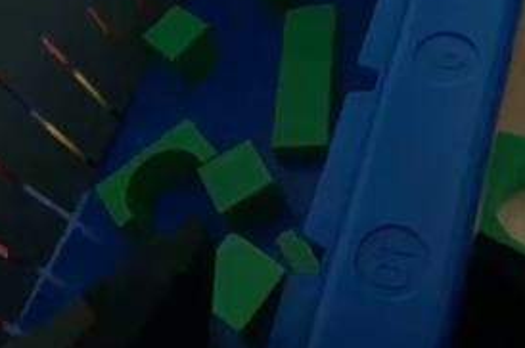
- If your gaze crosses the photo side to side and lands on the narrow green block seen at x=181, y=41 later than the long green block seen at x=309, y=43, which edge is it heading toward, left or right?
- Left.
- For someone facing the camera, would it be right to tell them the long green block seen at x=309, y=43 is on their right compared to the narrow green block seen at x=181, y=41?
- No.
